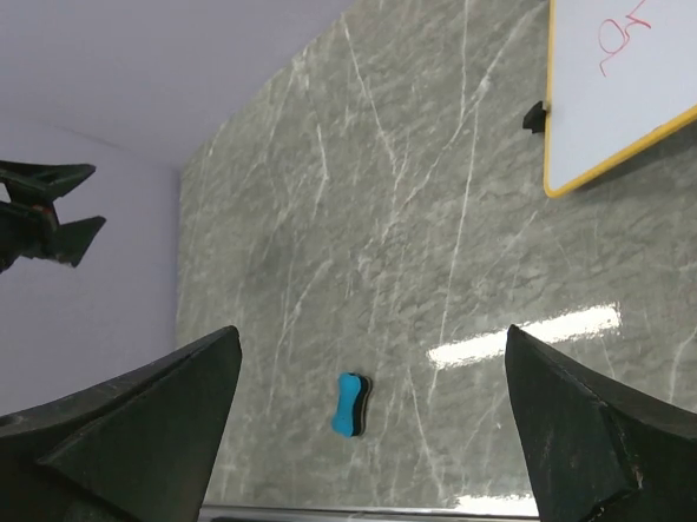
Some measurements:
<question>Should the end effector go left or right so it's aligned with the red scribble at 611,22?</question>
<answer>The side of the gripper that the red scribble at 611,22 is on is the right.</answer>
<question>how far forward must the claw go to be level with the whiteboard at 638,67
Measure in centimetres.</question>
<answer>Ignoring sideways offset, the whiteboard at 638,67 is ahead of the fingertips along the tool axis by 22.4cm.</answer>
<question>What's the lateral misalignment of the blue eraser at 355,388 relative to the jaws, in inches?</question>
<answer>Relative to the jaws, the side-to-side position of the blue eraser at 355,388 is 1.3in left.</answer>
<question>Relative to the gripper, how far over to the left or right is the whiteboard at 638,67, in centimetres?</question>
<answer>The left-right offset of the whiteboard at 638,67 with respect to the end effector is 17.1cm right.</answer>
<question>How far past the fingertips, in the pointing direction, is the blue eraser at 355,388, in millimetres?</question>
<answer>The forward distance from the fingertips along the approach axis to the blue eraser at 355,388 is 167mm.</answer>
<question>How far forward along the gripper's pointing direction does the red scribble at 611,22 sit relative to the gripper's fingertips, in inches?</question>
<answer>The gripper's remaining advance to be level with the red scribble at 611,22 is 11.2in.</answer>
